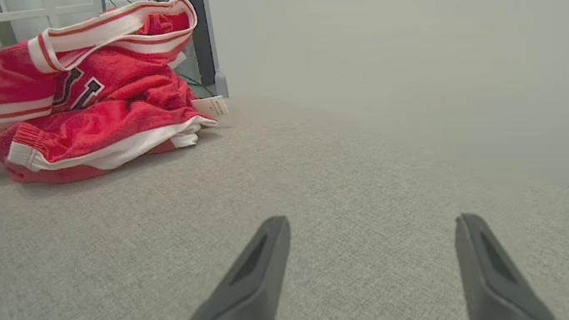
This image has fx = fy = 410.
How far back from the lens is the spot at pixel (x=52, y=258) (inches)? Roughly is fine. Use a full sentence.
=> The spot at pixel (x=52, y=258) sits 11 in from the camera.
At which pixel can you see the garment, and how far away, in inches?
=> (x=75, y=94), 16 in
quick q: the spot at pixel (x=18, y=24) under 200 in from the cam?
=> Yep.
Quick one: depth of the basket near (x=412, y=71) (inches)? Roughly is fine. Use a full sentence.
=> The camera can't see the basket from here.
